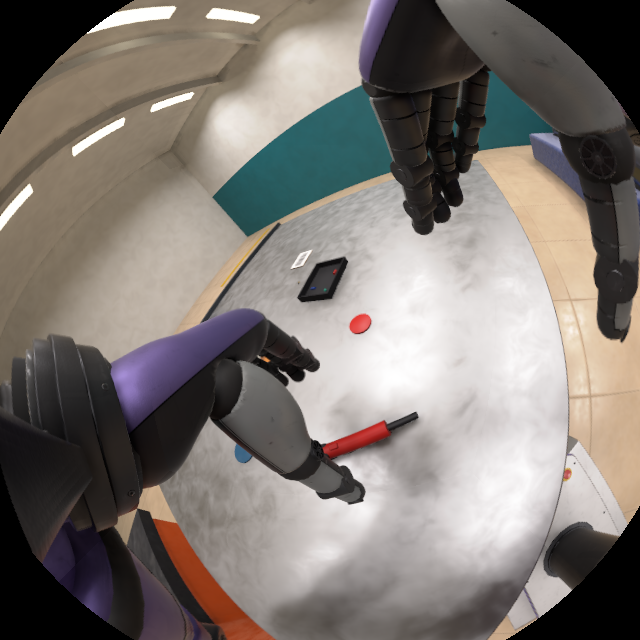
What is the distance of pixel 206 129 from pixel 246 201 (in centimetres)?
249.3

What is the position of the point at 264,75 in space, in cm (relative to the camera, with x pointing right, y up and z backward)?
(-109.4, 481.8, -236.7)

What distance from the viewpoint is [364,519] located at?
234 millimetres

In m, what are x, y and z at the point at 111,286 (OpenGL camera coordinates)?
(-5.016, 0.806, -3.658)

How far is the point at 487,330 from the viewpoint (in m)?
0.31

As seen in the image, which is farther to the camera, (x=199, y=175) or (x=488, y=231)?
(x=199, y=175)

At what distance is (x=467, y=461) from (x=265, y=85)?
557.8 centimetres

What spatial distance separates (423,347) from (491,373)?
135 millimetres

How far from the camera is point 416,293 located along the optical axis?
18.05 inches

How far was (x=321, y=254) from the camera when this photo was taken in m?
0.84

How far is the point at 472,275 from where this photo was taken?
394mm

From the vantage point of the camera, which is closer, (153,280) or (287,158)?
(287,158)

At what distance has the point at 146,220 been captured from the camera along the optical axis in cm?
424.2

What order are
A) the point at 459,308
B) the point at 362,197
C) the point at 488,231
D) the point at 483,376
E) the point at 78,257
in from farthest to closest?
the point at 78,257
the point at 362,197
the point at 488,231
the point at 459,308
the point at 483,376

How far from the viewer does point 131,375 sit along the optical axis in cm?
6.7

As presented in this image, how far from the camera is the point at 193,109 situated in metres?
3.15

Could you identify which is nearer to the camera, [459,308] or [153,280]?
[459,308]

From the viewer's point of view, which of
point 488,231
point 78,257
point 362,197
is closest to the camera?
point 488,231

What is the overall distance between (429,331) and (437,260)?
208 millimetres

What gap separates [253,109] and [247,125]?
45.1cm

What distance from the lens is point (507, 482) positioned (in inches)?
6.29

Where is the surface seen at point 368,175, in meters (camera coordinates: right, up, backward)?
(0.999, 2.977, -3.857)

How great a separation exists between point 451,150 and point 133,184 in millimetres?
7238
